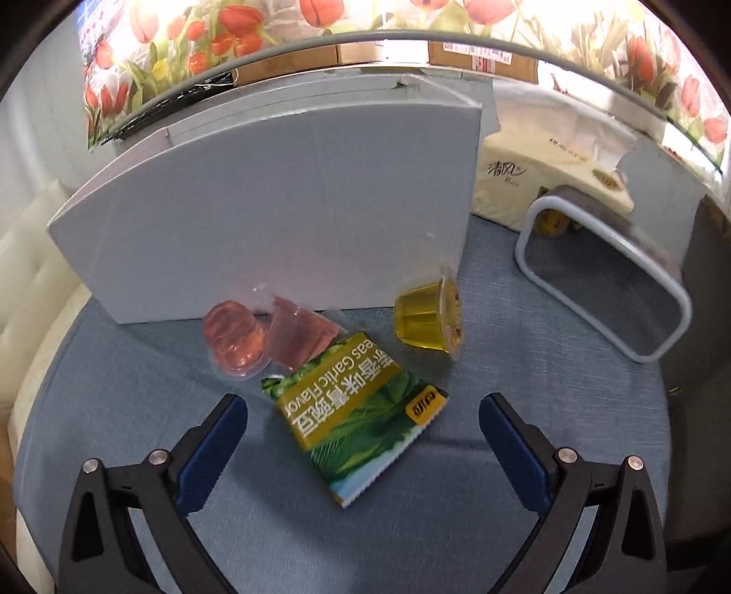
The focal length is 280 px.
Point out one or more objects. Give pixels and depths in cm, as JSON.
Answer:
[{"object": "pink jelly cup", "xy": [297, 336], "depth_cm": 14.0}, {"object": "green pea packet", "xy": [354, 418], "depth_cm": 11.8}, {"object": "white box", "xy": [283, 206], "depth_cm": 11.6}]

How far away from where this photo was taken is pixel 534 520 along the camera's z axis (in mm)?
88

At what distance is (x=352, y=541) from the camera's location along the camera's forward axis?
3.77 inches

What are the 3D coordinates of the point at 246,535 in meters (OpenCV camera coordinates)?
(-0.055, 0.107, 0.097)

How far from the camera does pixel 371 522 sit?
0.101 metres

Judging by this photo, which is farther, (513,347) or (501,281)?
(501,281)

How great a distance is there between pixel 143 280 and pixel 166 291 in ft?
0.065

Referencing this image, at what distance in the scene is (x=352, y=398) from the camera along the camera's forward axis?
0.121 m

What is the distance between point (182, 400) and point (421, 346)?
14.7cm

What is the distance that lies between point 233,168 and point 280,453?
0.134 metres

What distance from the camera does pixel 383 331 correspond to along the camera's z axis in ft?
0.538

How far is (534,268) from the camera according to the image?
0.173m

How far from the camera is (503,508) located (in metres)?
0.096

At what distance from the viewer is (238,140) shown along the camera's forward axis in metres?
0.089

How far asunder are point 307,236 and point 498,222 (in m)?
0.177

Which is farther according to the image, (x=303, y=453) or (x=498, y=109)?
(x=498, y=109)

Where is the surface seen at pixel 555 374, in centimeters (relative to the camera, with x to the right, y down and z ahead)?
(11.4, 3.5, 13.4)
